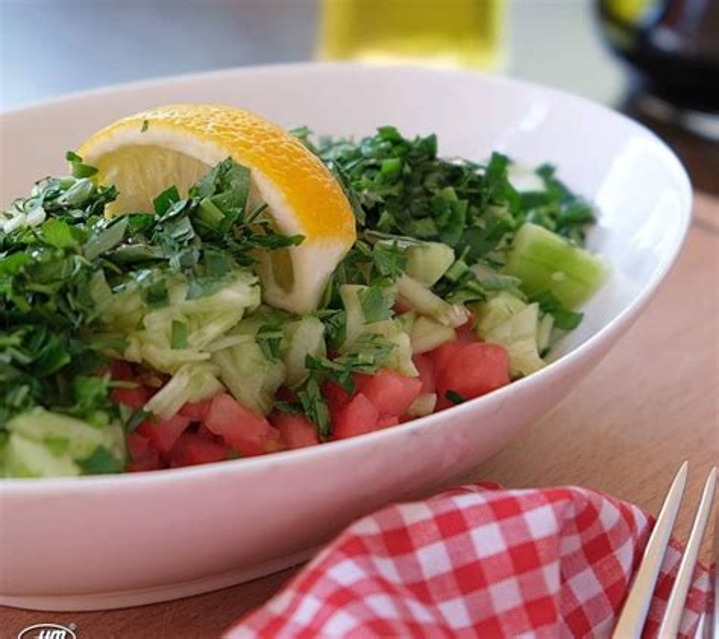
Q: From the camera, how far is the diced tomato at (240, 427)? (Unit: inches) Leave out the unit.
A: 15.7
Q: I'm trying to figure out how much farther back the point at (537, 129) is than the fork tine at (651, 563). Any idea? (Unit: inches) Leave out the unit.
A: 6.5
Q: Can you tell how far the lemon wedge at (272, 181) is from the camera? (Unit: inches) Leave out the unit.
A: 16.1
